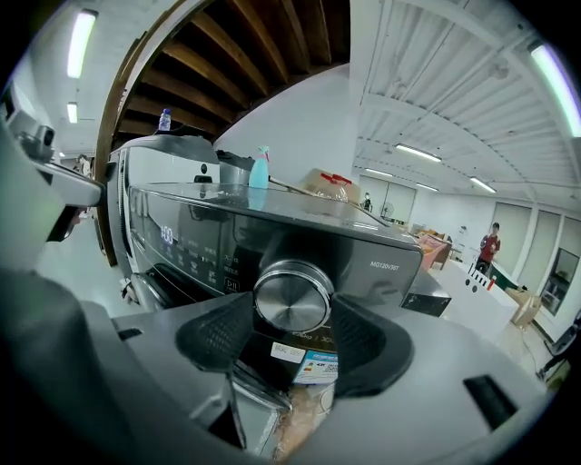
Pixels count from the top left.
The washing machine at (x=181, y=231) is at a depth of 13.5 cm.
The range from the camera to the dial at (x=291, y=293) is 10.0 cm.
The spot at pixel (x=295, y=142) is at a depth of 143.7 cm.
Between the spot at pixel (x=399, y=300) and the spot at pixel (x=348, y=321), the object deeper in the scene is the spot at pixel (x=399, y=300).
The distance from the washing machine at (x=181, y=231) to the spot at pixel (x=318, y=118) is 177.5 cm.
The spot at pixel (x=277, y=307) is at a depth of 10.0 cm.
